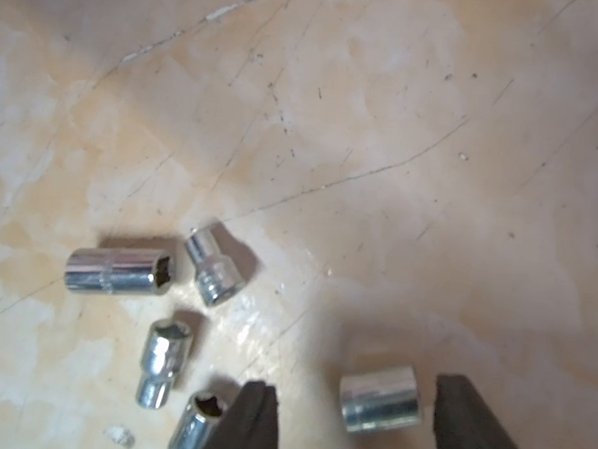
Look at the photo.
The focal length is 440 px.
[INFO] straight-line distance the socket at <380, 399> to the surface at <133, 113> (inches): 4.0
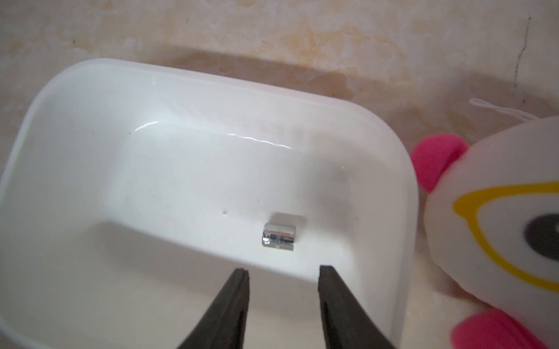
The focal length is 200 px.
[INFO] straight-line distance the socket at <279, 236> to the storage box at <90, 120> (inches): 7.0
